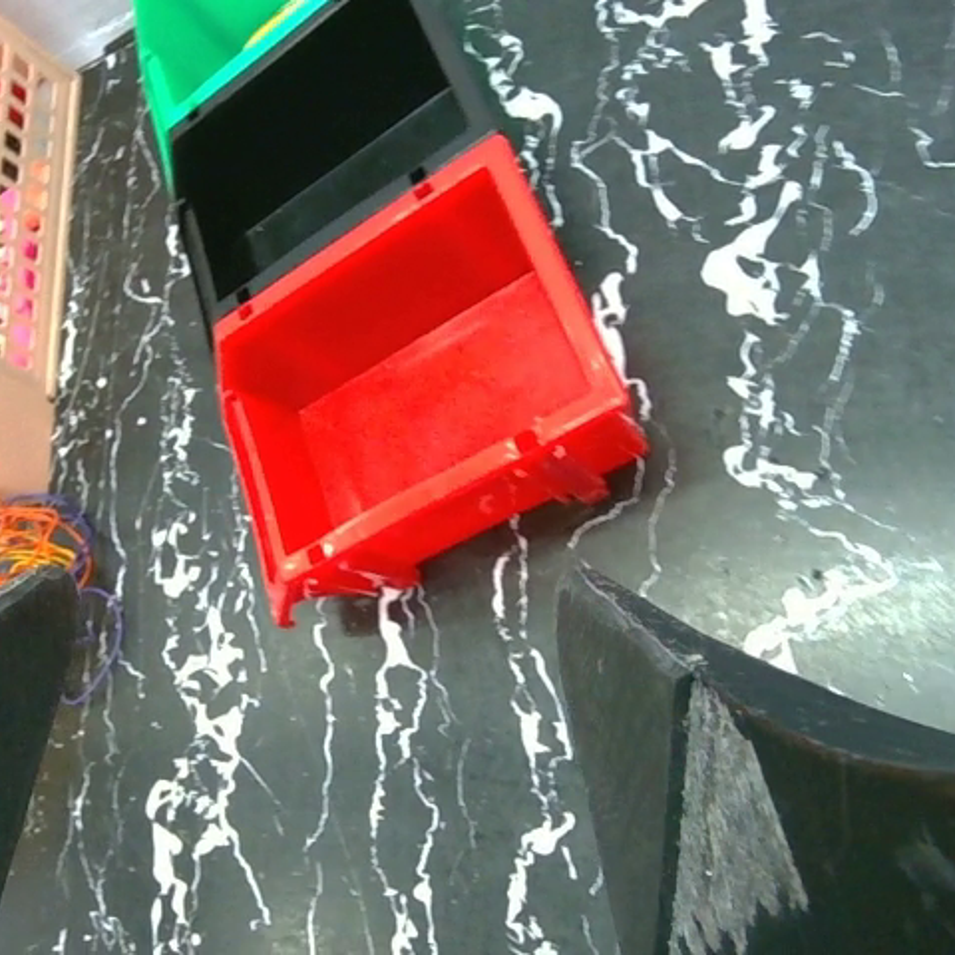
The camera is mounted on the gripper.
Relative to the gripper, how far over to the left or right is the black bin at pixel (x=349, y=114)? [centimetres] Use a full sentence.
The left/right displacement of the black bin relative to the tool tip is 1 centimetre right.
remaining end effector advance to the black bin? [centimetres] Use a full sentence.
The forward distance from the fingertips along the approach axis to the black bin is 34 centimetres.
